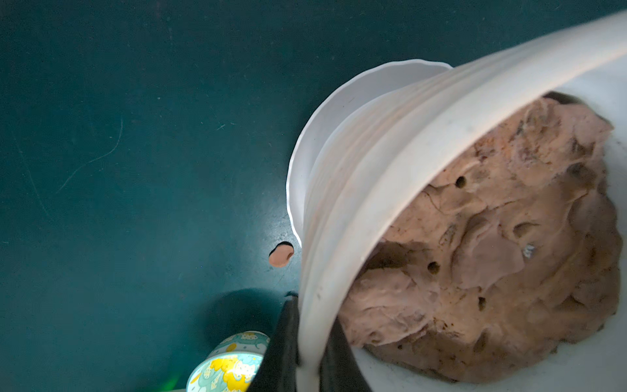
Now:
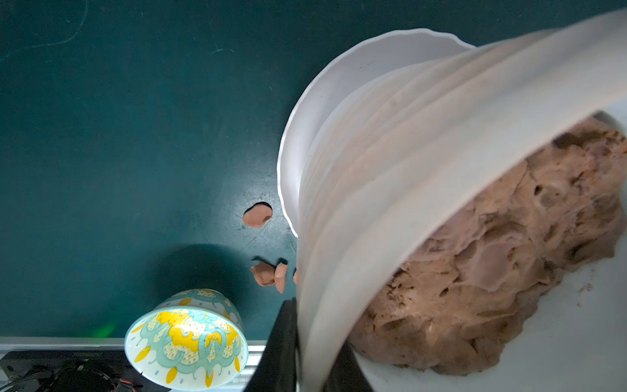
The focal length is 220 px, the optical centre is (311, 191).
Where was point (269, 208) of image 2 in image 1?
[290, 246]
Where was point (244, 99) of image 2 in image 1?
[250, 159]
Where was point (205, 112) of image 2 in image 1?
[220, 177]
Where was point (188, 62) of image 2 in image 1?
[200, 142]
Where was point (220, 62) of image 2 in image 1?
[225, 135]
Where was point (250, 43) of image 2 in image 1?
[246, 114]
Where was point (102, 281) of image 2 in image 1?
[161, 338]
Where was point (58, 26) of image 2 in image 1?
[104, 142]
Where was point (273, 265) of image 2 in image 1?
hidden
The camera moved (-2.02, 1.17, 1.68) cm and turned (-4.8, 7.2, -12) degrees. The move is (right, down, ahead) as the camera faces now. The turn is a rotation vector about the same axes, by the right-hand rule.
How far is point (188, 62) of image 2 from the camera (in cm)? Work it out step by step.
Match in image 1: (200, 142)
Lens distortion: small, but non-square pixels can throw off triangulation
Depth ≈ 17.7 cm
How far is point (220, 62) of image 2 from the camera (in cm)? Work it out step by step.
Match in image 1: (225, 135)
Lens distortion: small, but non-square pixels can throw off triangulation
Depth ≈ 17.8 cm
